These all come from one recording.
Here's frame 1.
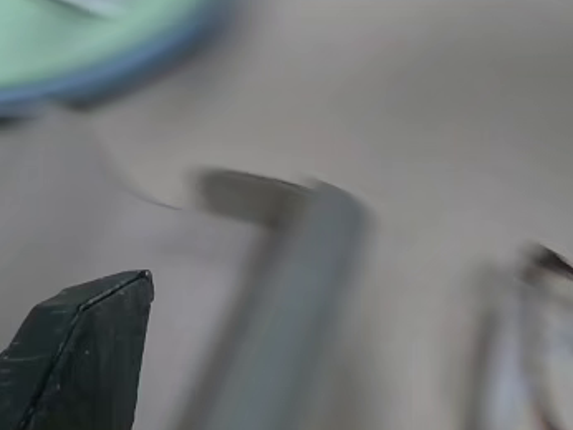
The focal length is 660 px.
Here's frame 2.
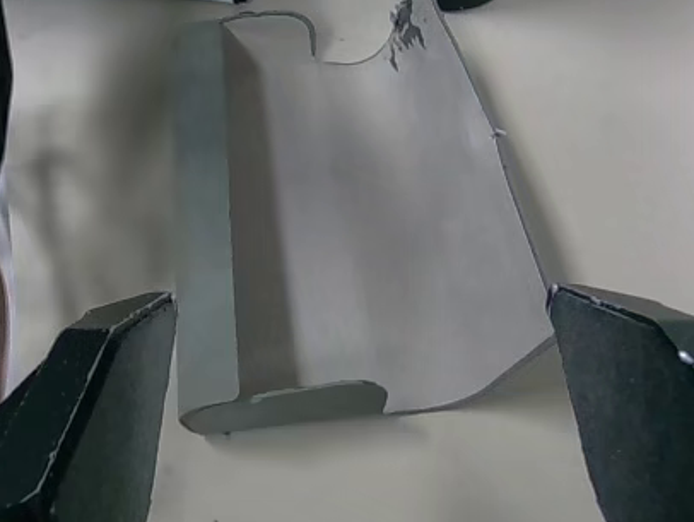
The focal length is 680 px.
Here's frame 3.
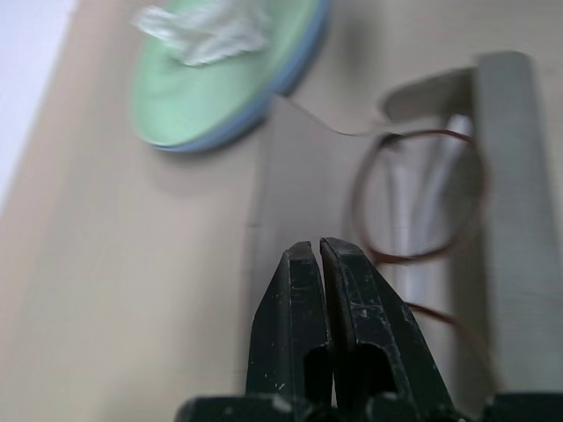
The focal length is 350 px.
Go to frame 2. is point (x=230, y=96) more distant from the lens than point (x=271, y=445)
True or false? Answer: true
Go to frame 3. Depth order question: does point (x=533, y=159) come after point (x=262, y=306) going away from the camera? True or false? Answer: true
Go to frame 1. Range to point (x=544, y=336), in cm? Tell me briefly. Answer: Point (x=544, y=336) sits about 16.3 cm away.
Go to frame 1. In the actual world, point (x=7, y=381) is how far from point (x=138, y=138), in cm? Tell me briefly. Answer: Estimated: 15.4 cm.
